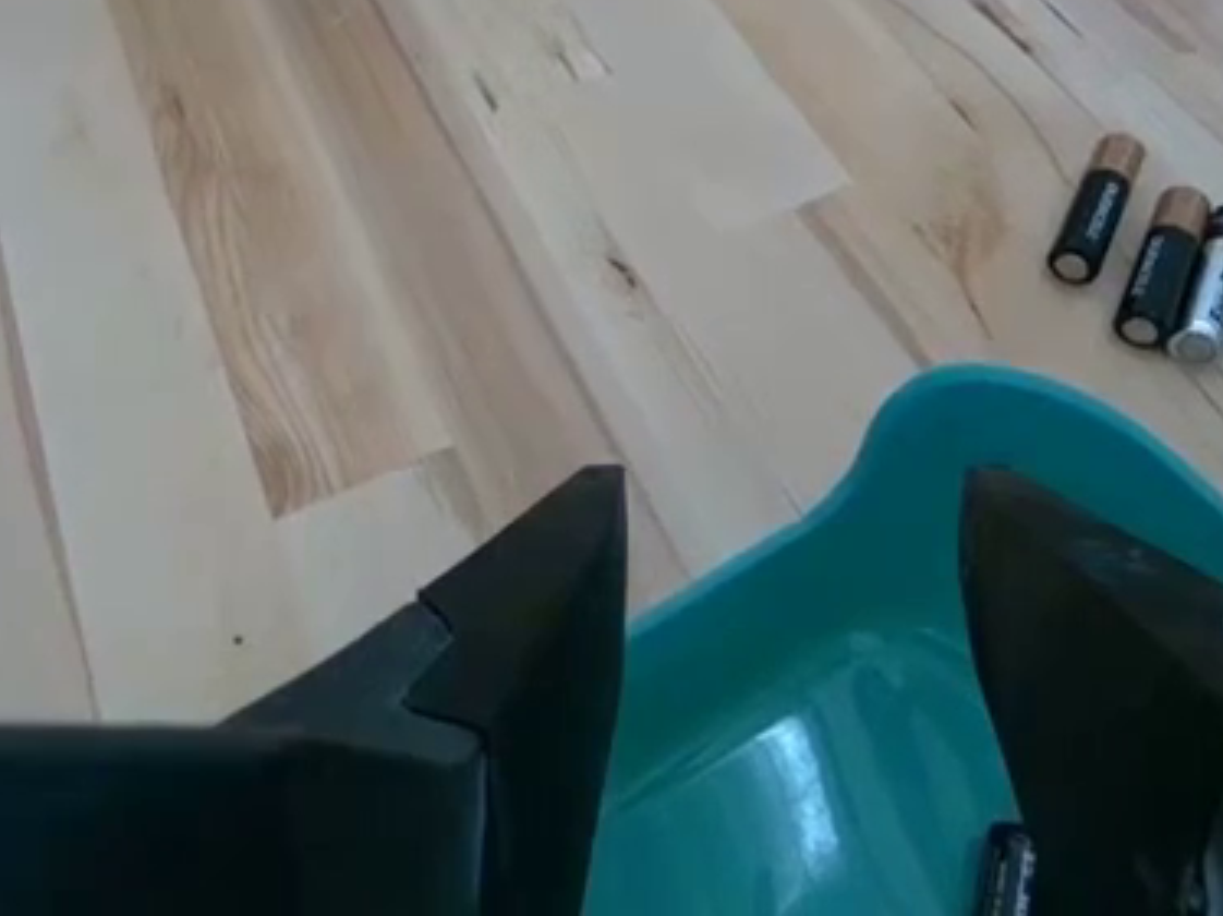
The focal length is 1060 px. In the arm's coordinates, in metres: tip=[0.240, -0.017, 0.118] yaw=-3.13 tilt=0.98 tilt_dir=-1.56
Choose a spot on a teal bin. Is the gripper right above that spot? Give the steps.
Teal bin: pixel (806, 786)
Where the gripper would land: (741, 788)
Offset right in the image ≈ 0.013 m
Offset up in the image ≈ 0.000 m
Image right, in the arm's axes = (cos(yaw), sin(yaw)) = (cos(-3.13), sin(-3.13)) = (-1.000, -0.012)
Image up, in the arm's axes = (-sin(yaw), cos(yaw)) = (0.012, -1.000)
Move = offset right × image right + offset up × image up = 0.013 × (-1.000, -0.012) + 0.000 × (0.012, -1.000) = (-0.013, 0.000) m
New position = tip + move = (0.240, -0.017) + (-0.013, 0.000) = (0.227, -0.017) m
Length of the move = √((-0.013)² + 0.000²) = 0.013 m
Lined up (within 0.02 m)? 0.013 < 0.02, so yes
